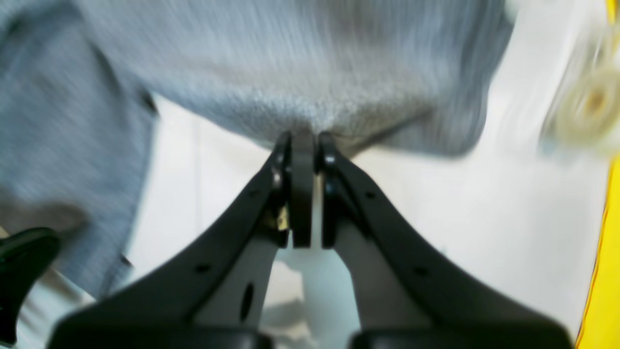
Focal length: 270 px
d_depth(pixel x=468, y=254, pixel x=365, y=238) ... 0.156 m
